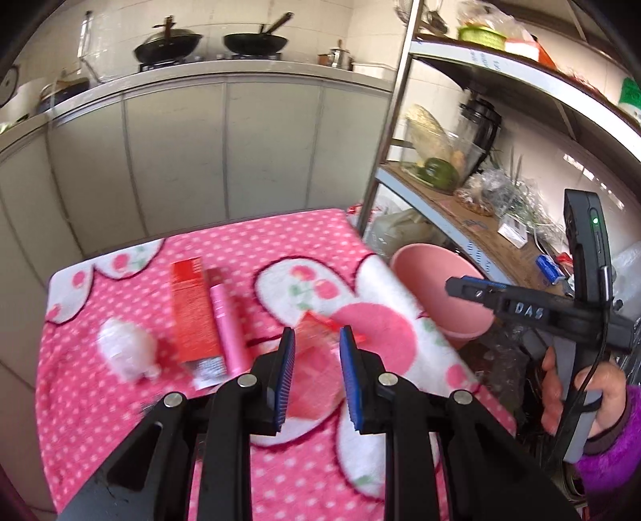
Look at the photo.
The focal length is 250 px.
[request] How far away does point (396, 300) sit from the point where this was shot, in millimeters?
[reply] 304
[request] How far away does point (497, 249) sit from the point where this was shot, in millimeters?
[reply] 399
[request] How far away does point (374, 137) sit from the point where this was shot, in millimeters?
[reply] 1083
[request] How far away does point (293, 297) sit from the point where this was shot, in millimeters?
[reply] 296
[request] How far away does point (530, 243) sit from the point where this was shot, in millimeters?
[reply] 457
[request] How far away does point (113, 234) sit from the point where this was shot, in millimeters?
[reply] 812
